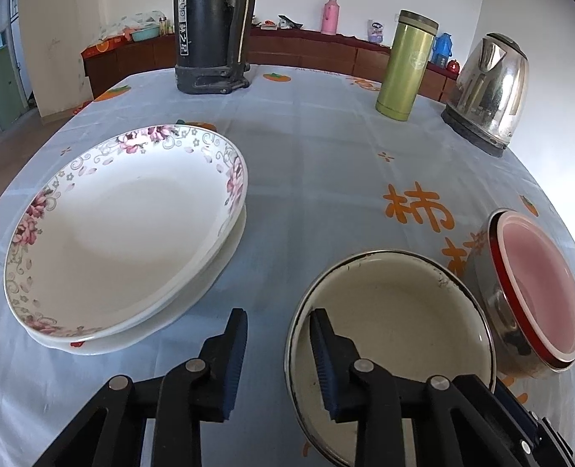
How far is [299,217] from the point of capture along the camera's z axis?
0.195 m

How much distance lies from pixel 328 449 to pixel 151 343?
0.110 m

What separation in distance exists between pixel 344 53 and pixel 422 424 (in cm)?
216.0

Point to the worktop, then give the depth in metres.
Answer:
(315,161), 0.248 metres

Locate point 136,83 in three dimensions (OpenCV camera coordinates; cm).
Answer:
(-32.4, -33.7, 42.4)

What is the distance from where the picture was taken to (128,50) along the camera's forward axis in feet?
4.821

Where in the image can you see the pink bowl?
[543,288]

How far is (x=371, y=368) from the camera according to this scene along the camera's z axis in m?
0.071

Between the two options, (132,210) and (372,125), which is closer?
(132,210)

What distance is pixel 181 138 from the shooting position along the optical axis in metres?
0.178

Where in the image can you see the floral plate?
(126,229)

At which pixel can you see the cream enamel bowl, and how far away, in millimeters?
(395,338), 116 millimeters

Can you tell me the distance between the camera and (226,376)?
75 mm

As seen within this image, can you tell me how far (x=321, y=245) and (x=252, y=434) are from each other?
0.129m

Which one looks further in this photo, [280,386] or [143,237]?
[143,237]

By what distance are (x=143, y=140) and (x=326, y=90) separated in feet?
1.131

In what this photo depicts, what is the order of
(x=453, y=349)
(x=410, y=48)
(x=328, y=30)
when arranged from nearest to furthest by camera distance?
(x=453, y=349) → (x=410, y=48) → (x=328, y=30)

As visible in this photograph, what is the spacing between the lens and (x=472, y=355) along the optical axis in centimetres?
9.0

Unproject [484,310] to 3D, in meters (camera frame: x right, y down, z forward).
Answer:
(0.116, 0.042, 0.113)

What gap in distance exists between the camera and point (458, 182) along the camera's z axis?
26.8 cm

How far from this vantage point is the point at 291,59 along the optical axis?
1.675m
